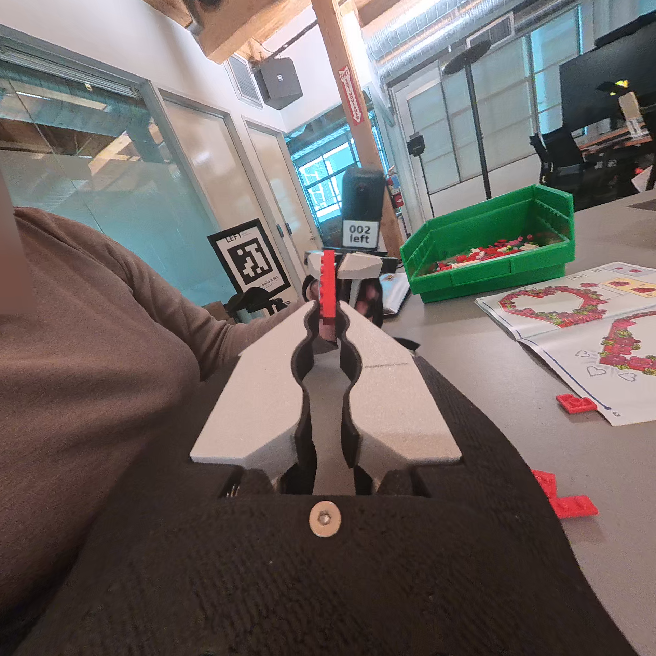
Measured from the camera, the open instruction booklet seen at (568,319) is 27.9 cm away.
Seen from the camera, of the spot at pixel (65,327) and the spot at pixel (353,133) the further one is the spot at pixel (353,133).
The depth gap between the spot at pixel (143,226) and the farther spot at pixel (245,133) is 101.7 cm.
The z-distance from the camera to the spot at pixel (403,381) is 8.5 cm.
